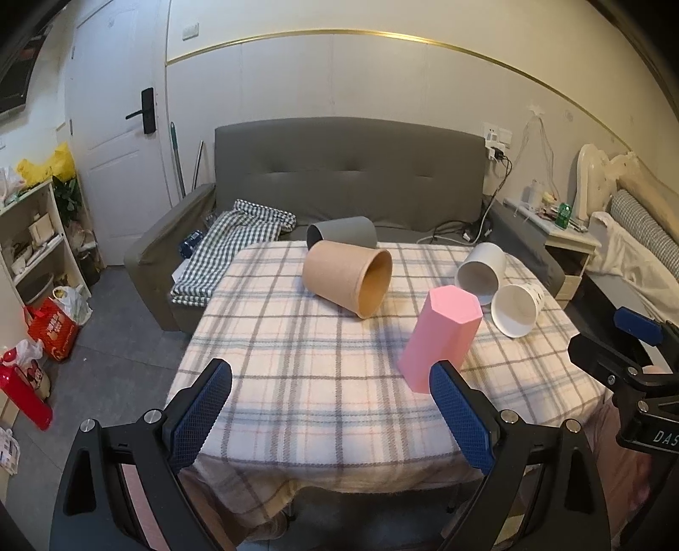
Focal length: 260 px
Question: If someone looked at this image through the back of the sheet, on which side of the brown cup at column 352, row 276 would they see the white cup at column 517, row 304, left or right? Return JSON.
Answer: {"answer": "left"}

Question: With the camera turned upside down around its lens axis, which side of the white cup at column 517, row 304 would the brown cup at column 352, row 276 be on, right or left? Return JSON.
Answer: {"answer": "right"}

